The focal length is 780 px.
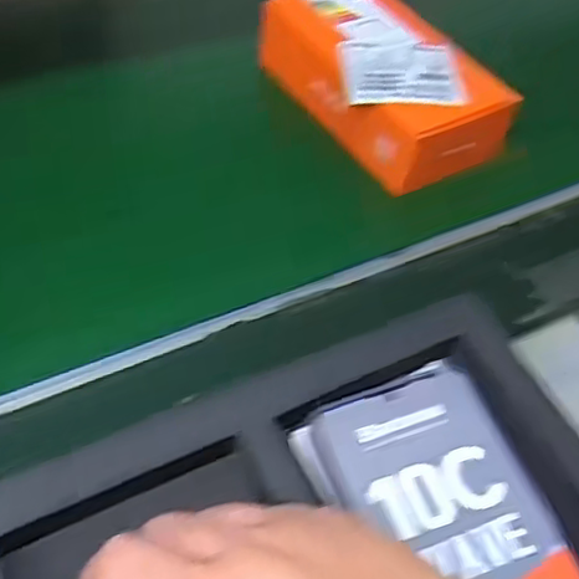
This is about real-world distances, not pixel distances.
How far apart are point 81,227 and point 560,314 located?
1.607 feet

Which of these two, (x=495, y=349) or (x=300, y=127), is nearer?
(x=495, y=349)

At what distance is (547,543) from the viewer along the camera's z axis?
0.323m

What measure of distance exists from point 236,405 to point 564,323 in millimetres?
268

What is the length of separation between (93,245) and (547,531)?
58.2cm

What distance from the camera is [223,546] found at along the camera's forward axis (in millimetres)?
255

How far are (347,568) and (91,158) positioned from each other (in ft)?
2.104

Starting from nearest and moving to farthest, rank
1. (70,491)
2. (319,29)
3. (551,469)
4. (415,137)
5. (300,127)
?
(70,491) < (551,469) < (415,137) < (319,29) < (300,127)

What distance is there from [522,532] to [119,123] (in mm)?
608

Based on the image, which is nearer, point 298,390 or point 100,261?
point 298,390

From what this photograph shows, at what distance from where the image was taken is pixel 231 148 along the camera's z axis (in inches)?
30.40

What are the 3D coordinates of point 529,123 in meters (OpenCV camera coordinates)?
(0.291, -0.201, 0.951)

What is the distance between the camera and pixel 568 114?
924 mm

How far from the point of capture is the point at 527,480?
1.102 feet

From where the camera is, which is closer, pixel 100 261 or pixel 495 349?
pixel 495 349

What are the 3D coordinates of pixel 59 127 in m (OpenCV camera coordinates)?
(-0.238, -0.167, 0.795)

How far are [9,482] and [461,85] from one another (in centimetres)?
42.9

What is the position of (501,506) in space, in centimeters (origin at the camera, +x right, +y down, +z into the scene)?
(8.7, 8.9, 32.9)

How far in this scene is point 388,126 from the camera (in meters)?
0.546

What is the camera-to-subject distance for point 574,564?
0.321 meters

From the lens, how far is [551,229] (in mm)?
545

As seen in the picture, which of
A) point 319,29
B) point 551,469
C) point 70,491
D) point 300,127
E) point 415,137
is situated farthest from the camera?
point 300,127

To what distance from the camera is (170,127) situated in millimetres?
790
